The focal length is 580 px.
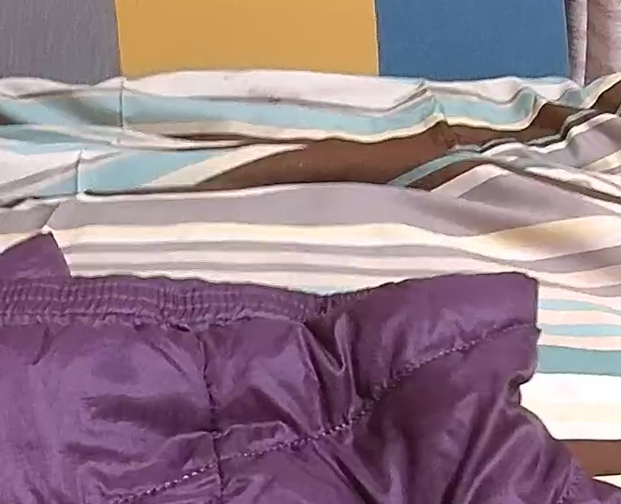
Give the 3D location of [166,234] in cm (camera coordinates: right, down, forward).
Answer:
(-7.2, -1.0, 28.5)

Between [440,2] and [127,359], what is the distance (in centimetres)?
90.1

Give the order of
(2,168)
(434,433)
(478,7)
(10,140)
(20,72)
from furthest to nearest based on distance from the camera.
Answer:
(478,7), (20,72), (10,140), (2,168), (434,433)

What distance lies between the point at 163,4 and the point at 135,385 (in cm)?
78.7

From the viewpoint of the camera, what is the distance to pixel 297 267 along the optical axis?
10.36 inches

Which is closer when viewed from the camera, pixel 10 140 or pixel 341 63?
pixel 10 140

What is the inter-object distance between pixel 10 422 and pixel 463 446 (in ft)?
0.338

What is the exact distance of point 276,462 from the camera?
12.1 centimetres

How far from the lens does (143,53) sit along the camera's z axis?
31.12 inches

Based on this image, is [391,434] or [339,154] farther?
[339,154]

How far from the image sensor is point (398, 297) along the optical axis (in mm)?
154

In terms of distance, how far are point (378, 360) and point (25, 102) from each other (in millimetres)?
732

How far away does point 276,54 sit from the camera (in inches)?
32.70

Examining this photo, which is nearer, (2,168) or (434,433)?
(434,433)

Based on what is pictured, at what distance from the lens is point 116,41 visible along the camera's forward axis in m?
0.778

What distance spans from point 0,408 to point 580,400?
7.66 inches

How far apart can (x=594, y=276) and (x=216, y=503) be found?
23.7 cm

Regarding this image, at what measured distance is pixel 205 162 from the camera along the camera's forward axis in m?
0.391

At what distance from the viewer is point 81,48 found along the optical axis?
769 mm

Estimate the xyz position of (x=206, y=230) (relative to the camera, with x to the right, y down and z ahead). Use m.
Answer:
(-0.052, -0.011, 0.290)

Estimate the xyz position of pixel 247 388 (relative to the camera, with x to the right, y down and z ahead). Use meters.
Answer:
(-0.015, 0.032, 0.132)

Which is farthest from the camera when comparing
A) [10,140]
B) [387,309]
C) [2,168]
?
[10,140]

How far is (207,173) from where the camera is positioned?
1.237 ft
